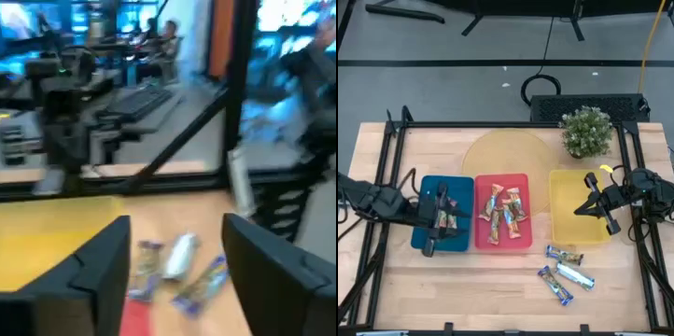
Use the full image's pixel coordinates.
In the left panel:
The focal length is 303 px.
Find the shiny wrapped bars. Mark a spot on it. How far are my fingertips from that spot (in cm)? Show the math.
Where the fingertips would meet: at (174, 224), depth ≈ 11.0 cm
Shiny wrapped bars: at (174, 271), depth ≈ 47.0 cm
Ahead = object depth − fingertip depth = 47.0 − 11.0 = 36.0 cm
Right of the fingertips ≈ 3.3 cm
Down from the fingertips ≈ 13.8 cm
Distance = √(ahead² + right² + down²) = √(36.0² + 3.3² + 13.8²) = 38.7 cm
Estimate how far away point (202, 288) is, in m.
0.46
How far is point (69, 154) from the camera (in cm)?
41.5
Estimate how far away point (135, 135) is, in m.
0.96
